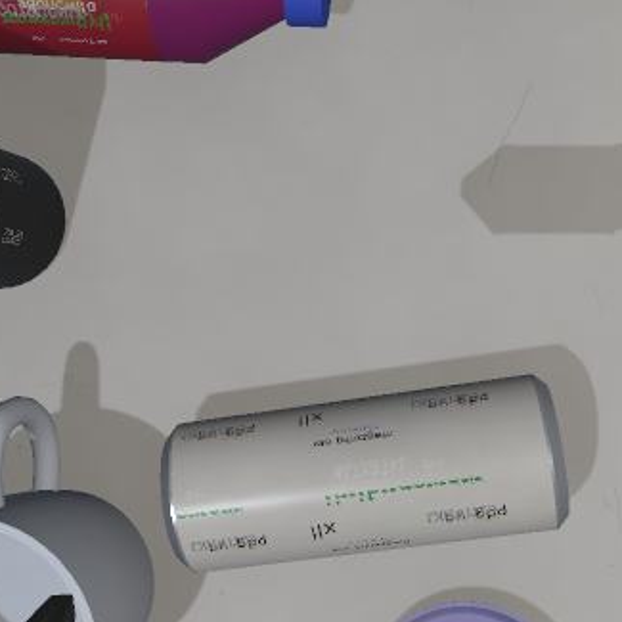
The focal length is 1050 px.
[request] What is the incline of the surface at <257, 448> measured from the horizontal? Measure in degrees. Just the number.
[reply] 38
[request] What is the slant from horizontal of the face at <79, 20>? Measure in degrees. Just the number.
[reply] 48
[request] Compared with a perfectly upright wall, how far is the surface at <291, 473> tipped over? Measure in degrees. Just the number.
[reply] 74
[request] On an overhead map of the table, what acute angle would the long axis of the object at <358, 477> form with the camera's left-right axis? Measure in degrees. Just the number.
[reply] 9
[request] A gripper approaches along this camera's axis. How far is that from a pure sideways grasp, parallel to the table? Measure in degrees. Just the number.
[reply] 83
